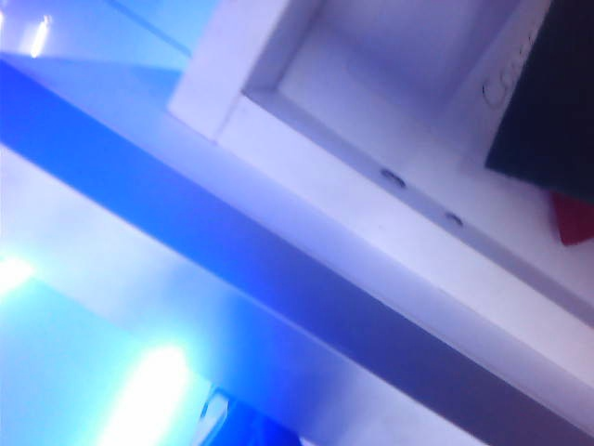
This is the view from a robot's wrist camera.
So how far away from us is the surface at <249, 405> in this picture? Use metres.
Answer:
The surface at <249, 405> sits 0.083 metres from the camera.
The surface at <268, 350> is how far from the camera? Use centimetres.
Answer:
The surface at <268, 350> has a depth from the camera of 7.9 centimetres.
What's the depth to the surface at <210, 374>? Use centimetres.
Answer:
In this image, the depth of the surface at <210, 374> is roughly 8.3 centimetres.
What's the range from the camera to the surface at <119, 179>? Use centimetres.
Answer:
The distance between the lens and the surface at <119, 179> is 8.6 centimetres.
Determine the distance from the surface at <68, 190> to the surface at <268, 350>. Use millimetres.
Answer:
Measured in 3D, the distance from the surface at <68, 190> to the surface at <268, 350> is 46 millimetres.
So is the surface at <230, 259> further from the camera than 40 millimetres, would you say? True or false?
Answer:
True
